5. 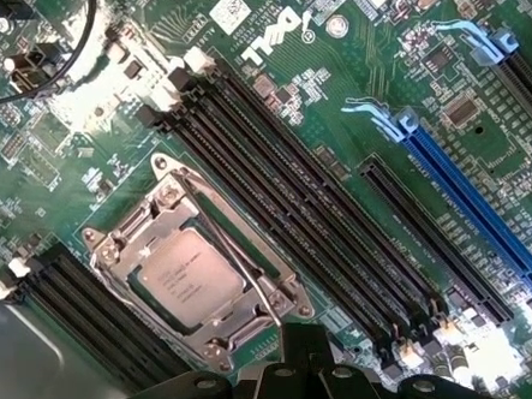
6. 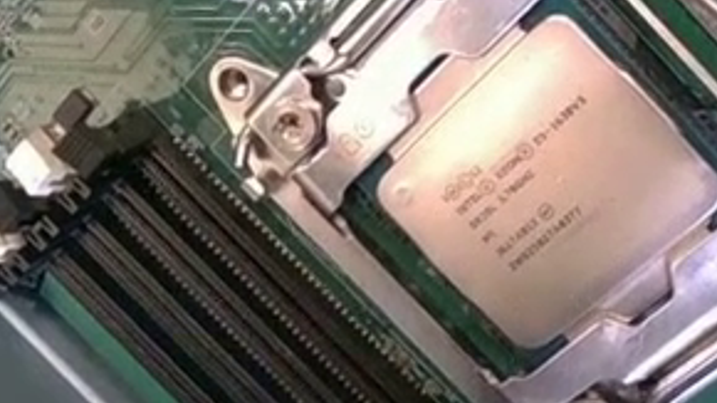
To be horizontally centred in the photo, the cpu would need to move left.
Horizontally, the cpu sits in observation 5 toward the left.
